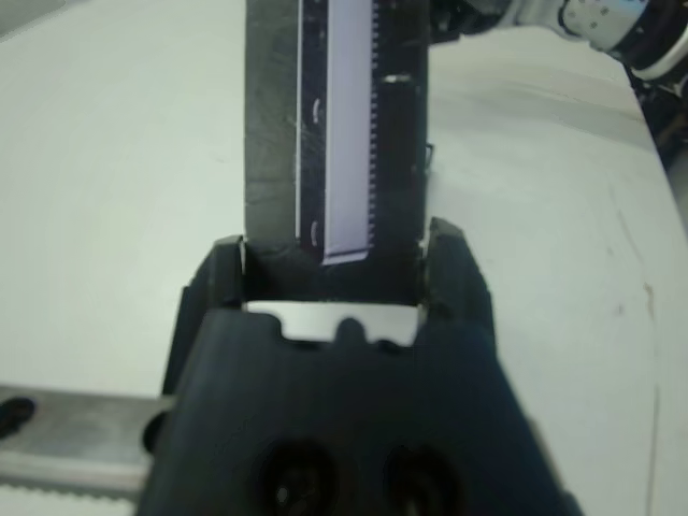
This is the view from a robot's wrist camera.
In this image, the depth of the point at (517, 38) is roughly 421 mm.
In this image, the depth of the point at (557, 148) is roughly 297 mm.
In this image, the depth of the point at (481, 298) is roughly 81 mm.
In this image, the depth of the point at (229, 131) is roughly 332 mm.
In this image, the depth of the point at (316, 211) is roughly 103 mm.
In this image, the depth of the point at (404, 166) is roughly 101 mm.
